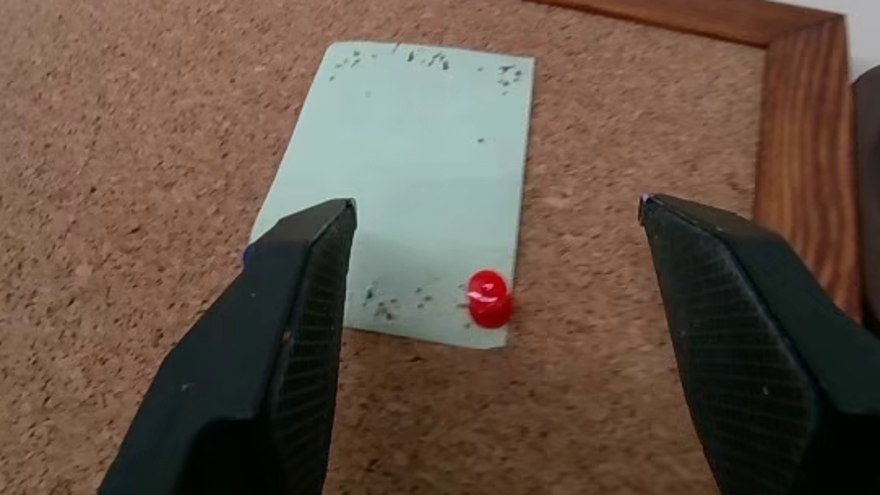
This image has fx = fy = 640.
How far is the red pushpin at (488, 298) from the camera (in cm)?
11.0
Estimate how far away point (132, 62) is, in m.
0.159
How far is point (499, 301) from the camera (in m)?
0.108
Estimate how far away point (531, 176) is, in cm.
13.3
